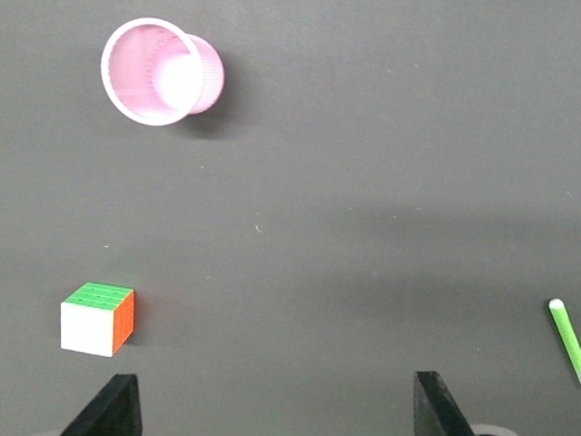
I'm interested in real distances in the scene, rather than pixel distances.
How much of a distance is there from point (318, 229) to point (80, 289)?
11.61 inches

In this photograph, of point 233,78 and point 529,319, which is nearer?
point 233,78

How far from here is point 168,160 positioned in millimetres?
538

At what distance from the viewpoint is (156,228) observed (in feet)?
1.846

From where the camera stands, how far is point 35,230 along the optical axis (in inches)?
22.84

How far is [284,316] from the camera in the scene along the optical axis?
1.889 feet

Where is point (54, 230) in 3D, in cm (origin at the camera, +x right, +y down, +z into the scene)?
(-28.5, 1.6, 57.8)

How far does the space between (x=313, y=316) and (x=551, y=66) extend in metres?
0.375

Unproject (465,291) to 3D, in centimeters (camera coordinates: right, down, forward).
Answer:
(20.5, 8.6, 54.2)

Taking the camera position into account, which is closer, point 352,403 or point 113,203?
point 113,203

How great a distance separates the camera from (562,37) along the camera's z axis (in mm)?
459

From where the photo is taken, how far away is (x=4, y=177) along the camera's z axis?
565mm

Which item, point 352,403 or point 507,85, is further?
point 352,403

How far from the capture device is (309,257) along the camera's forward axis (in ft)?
1.811

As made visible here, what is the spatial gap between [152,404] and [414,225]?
1.370 feet

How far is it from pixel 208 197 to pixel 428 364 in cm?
33.4

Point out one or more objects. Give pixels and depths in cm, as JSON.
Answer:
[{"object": "colour cube", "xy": [98, 318], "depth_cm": 53.7}, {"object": "pale pink cup", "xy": [163, 70], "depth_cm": 49.6}]

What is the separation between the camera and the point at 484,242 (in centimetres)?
52.4
